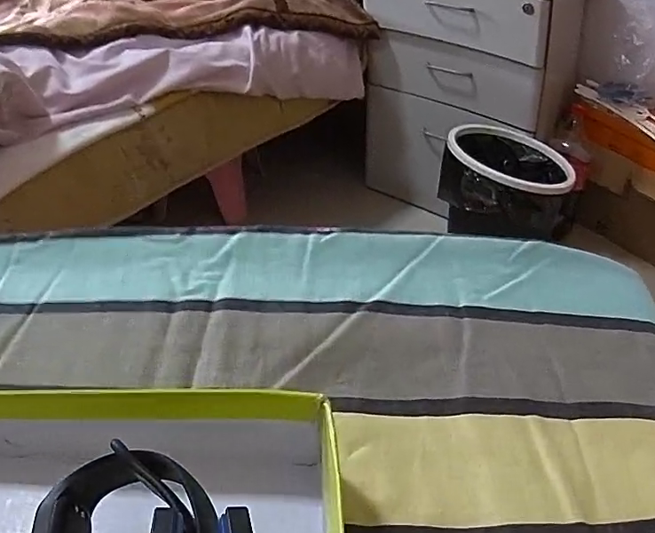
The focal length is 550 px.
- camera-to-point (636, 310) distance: 248 millimetres
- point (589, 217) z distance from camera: 1239 millimetres
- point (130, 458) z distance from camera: 133 millimetres
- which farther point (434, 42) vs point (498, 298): point (434, 42)
